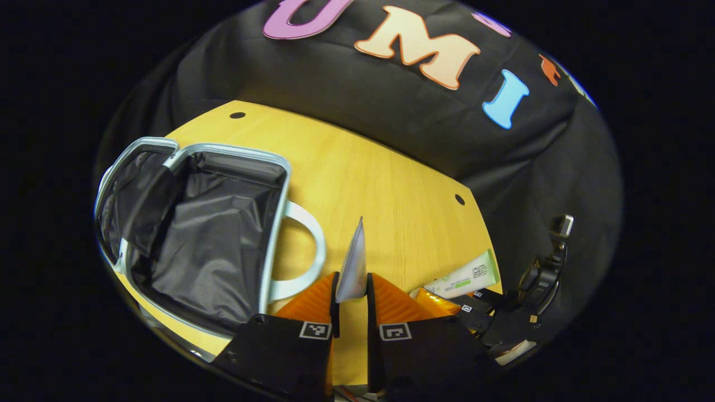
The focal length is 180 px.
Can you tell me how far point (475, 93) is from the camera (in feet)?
1.167

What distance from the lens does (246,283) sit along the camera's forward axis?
0.168 meters

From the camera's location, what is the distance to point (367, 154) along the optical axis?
0.518 metres

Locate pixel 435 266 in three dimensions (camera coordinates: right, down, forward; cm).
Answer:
(16.7, 15.1, 33.2)

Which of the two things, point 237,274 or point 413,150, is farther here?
point 413,150

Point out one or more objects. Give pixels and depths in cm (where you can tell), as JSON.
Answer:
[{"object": "thin grey tube", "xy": [353, 262]}, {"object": "small pale-blue suitcase", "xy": [212, 245], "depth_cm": 17.9}, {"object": "wooden table", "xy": [391, 184], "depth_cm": 45.7}]

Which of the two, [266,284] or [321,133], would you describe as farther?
[321,133]

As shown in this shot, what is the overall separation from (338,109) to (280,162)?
0.354 meters

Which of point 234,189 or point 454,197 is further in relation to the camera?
point 454,197

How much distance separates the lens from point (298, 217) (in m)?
0.254

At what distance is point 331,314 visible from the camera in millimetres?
75

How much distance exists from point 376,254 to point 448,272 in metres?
0.186

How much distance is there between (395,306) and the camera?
8.3cm

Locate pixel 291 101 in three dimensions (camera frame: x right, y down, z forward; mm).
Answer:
(-219, -391, 480)

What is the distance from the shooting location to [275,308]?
173 mm

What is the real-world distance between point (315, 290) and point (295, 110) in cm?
63.1

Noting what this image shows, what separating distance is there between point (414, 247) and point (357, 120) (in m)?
0.460

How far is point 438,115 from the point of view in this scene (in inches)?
17.71
